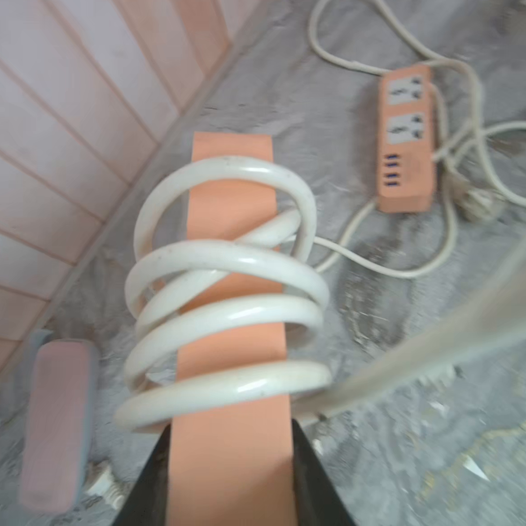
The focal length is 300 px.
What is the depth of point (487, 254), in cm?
30.3
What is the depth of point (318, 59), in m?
0.419
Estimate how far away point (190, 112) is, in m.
0.459
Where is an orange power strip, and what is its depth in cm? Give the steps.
Position in the image: (407, 169)
Edges: (406, 67), (406, 212)
Apparent span = 212 - 67 = 145 px
True span: about 16.2 cm
Depth = focal length * true span / apparent span = 300 * 16.2 / 145 = 33.5 cm
